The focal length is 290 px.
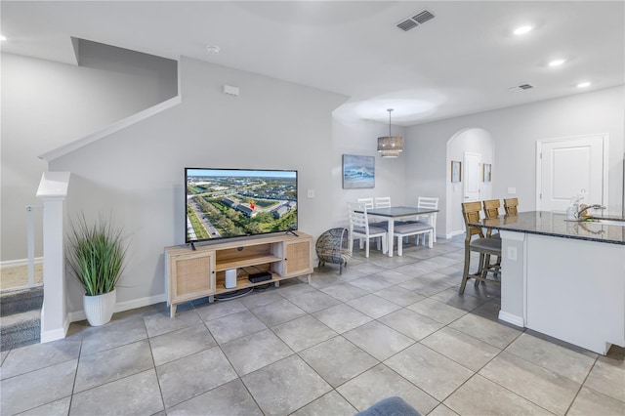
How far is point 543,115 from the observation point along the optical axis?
509 cm

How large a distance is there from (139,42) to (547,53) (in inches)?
176

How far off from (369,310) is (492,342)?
1.12m

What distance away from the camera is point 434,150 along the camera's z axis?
6875 millimetres

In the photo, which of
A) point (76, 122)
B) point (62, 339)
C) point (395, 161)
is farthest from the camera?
point (395, 161)

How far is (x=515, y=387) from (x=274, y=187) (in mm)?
2949

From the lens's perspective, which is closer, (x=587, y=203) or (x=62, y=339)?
(x=62, y=339)

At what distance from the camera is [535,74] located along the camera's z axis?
3902mm

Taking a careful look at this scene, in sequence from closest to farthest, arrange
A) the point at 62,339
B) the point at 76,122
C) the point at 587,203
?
the point at 62,339
the point at 76,122
the point at 587,203

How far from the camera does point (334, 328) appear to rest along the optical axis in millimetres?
2711

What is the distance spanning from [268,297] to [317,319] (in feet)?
2.80

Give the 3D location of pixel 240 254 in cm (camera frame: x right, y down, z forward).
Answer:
(-93, 60, 376)

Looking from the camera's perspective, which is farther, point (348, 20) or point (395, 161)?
point (395, 161)

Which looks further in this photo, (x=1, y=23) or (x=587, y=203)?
(x=587, y=203)

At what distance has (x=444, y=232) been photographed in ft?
22.6

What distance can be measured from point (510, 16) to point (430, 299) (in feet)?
9.48

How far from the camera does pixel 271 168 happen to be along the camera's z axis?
4035 millimetres

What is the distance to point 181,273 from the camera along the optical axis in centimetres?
299

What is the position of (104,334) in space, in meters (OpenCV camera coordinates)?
(-1.90, 1.15, 2.63)

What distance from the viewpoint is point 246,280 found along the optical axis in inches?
141

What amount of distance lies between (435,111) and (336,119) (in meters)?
2.01

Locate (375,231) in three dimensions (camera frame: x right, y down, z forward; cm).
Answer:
(117, 45, 539)

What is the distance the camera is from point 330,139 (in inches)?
183
